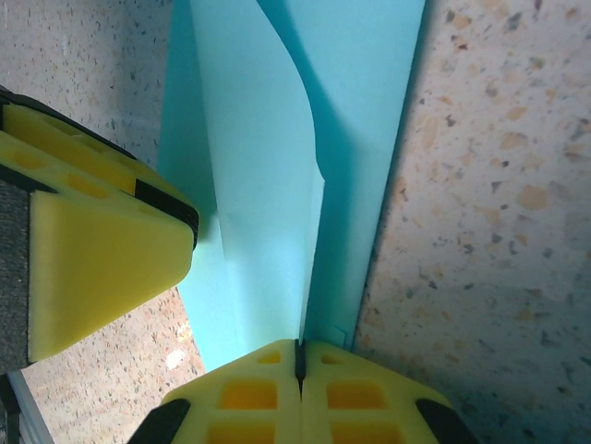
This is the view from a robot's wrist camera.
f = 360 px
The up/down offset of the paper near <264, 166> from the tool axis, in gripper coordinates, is 1.7 inches up.
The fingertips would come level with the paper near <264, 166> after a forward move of 1.1 inches.
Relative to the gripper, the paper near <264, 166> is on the left.
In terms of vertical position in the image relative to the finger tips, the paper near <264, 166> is further up.
